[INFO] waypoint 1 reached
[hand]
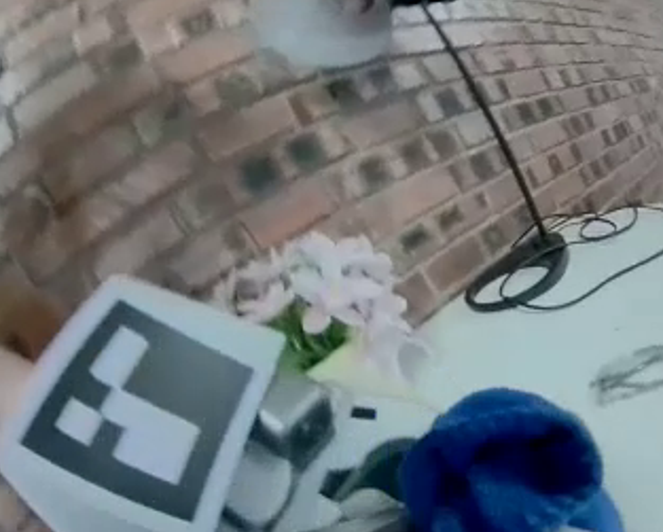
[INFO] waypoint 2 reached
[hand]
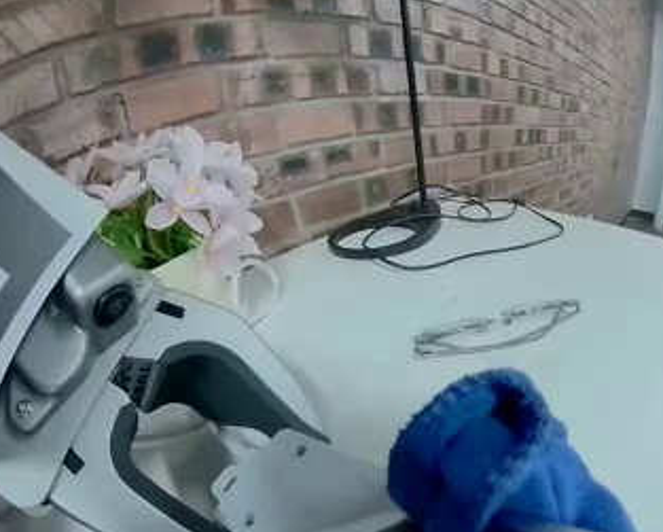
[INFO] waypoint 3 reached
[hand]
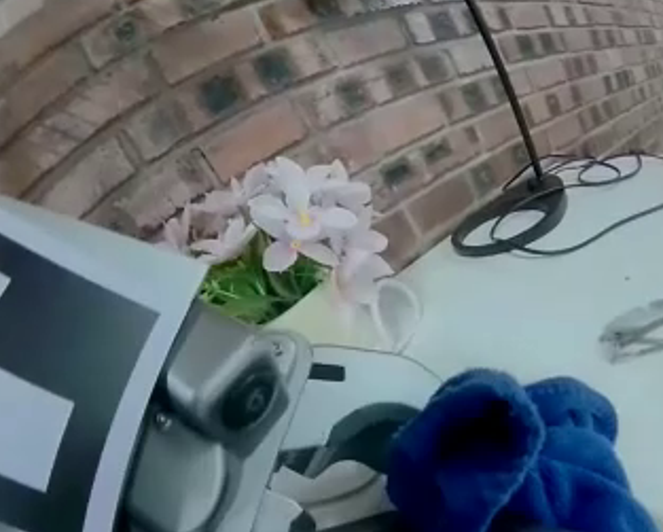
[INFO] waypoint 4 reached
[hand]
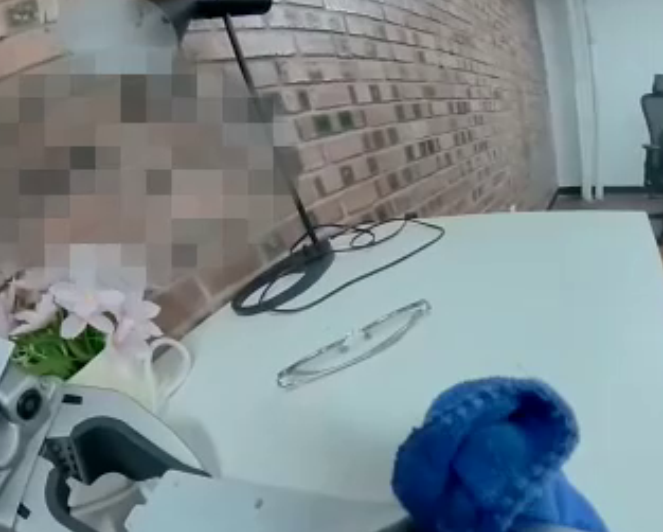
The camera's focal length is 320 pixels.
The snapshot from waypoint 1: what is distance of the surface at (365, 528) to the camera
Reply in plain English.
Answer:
Relative to the camera, the surface at (365, 528) sits at a depth of 7.5 cm.
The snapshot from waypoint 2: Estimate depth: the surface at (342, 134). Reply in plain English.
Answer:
Relative to the camera, the surface at (342, 134) sits at a depth of 51.7 cm.
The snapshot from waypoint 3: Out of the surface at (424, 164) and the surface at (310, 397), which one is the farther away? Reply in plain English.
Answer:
Measured from the camera, the farther of the surface at (424, 164) and the surface at (310, 397) is the surface at (424, 164).
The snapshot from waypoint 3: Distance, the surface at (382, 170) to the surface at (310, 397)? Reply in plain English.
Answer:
Measured in 3D, the distance from the surface at (382, 170) to the surface at (310, 397) is 36.8 cm.
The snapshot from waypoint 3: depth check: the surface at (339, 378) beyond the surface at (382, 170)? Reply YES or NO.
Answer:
NO
